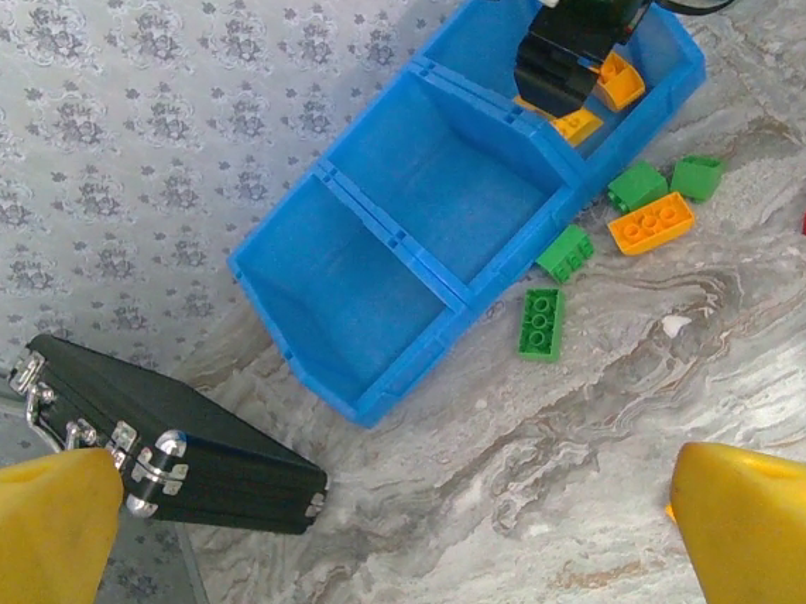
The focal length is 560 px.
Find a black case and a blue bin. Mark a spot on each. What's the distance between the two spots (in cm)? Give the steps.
Black case: at (195, 464), depth ≈ 41.6 cm
Blue bin: at (442, 194), depth ≈ 64.4 cm
Difference across the image ≈ 31.5 cm
Depth difference = 64.4 − 41.6 = 22.8 cm
Total distance = √(difference across the image² + depth difference²) = √(31.5² + 22.8²) = 38.9 cm
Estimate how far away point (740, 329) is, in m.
0.428
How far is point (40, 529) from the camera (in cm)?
7.4
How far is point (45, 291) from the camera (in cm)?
63.1
